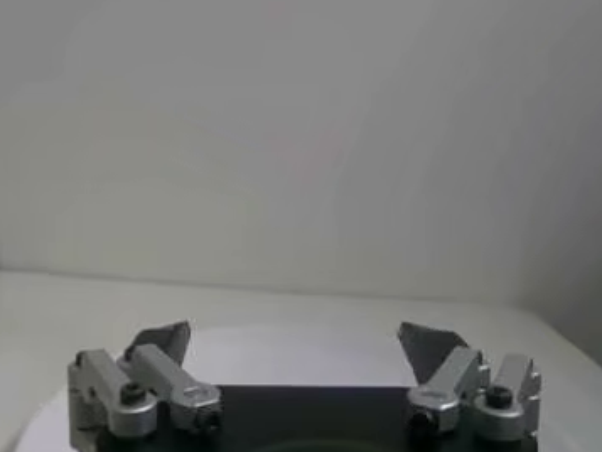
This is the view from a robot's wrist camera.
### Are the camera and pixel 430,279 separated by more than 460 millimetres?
Yes.

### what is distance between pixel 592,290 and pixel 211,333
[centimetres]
Just about 46.4 centimetres.

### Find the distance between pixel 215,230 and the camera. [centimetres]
Approximately 62.8 centimetres.

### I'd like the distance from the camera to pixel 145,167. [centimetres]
Around 60.8 centimetres.

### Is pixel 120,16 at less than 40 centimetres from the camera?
No.

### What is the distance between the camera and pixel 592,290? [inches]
Close to 26.1 inches.

